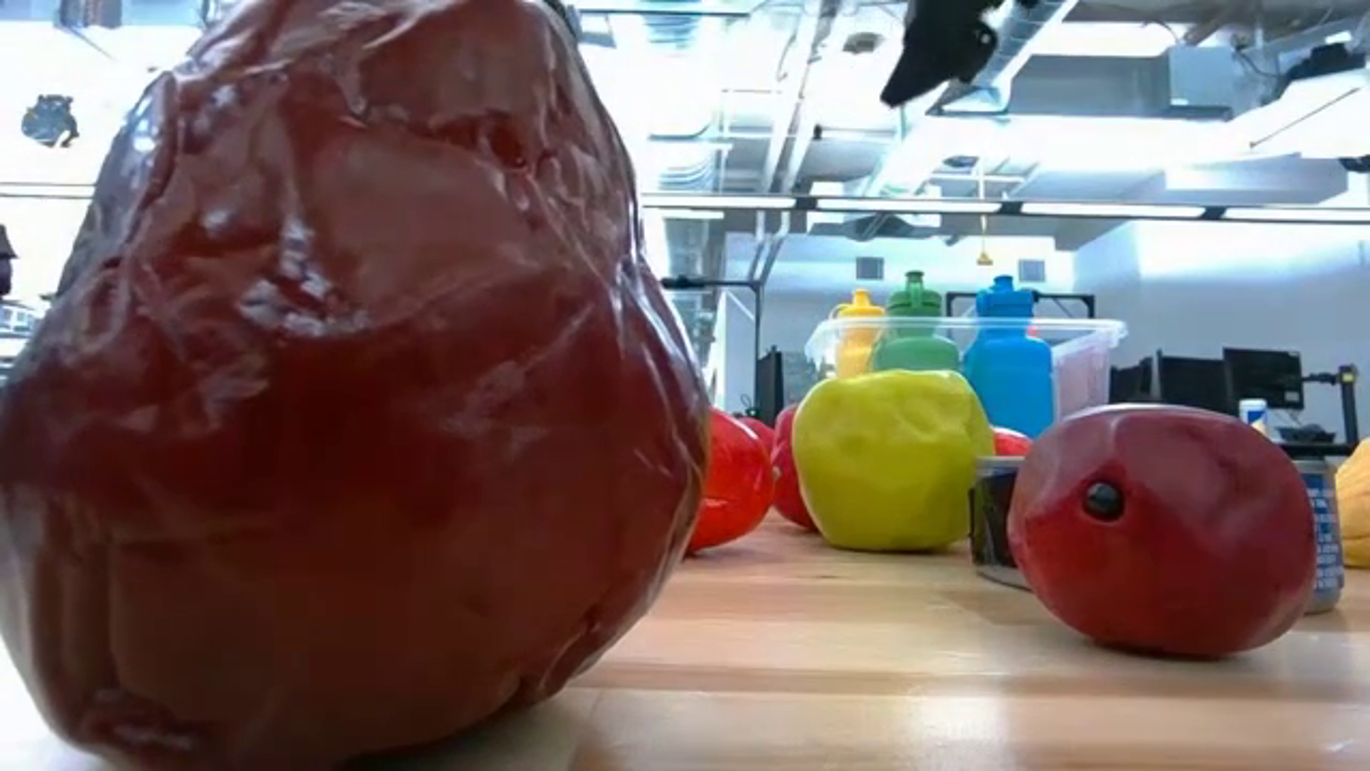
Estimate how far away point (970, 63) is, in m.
0.415
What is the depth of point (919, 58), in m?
0.403
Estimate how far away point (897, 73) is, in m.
0.401
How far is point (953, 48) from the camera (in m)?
0.405
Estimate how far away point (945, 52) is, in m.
0.404
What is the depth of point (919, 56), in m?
0.403
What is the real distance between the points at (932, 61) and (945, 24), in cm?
6.3
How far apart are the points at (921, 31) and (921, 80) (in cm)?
5.8
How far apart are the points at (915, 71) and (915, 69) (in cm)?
0.1
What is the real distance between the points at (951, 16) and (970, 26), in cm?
8.1
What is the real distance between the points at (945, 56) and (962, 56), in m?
0.010
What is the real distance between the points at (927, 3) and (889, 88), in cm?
6.0
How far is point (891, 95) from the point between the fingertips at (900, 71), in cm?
2.5
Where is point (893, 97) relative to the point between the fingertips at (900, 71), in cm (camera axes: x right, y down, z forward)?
0.4, 0.4, 2.4
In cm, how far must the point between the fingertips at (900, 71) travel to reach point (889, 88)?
2.5
